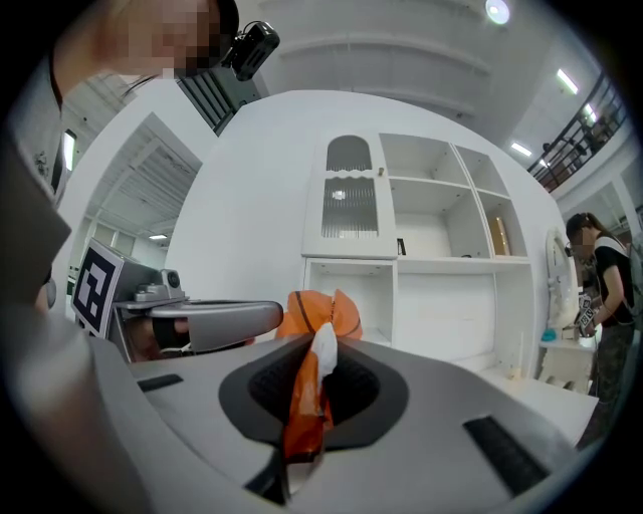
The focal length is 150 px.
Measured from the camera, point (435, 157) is 66.1 centimetres away.
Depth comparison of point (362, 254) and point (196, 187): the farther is point (196, 187).
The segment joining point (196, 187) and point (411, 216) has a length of 182.7 centimetres.
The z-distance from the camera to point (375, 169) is 53.1 centimetres.
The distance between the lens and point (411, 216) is 73.7 centimetres.
